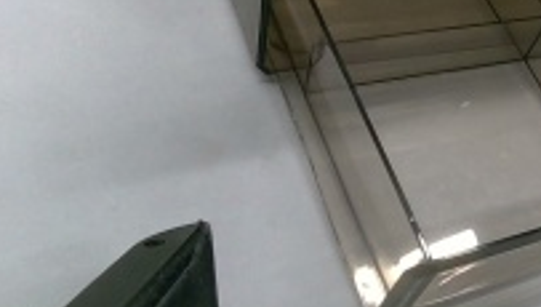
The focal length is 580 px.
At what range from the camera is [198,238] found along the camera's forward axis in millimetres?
88

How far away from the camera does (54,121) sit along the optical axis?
15.5cm

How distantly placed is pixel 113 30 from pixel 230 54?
0.105ft

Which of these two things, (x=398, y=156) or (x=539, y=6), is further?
(x=539, y=6)

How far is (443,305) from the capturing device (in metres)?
0.130

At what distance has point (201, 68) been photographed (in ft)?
0.552

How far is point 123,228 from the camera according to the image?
0.138 meters

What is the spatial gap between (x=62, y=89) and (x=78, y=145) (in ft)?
0.060

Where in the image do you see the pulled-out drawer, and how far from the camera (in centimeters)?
(507, 150), 15.9 centimeters

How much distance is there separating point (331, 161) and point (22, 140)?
74 millimetres

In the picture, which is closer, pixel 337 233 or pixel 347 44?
pixel 337 233

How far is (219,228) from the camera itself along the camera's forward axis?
140mm

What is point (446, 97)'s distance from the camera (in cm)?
16.9

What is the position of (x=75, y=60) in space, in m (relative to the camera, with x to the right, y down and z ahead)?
(-0.049, -0.024, 0.166)

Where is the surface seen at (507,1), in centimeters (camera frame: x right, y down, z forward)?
(8.0, -5.2, 19.2)

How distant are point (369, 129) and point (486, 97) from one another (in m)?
0.069

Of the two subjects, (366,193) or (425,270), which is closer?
(425,270)

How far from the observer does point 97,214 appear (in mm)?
140
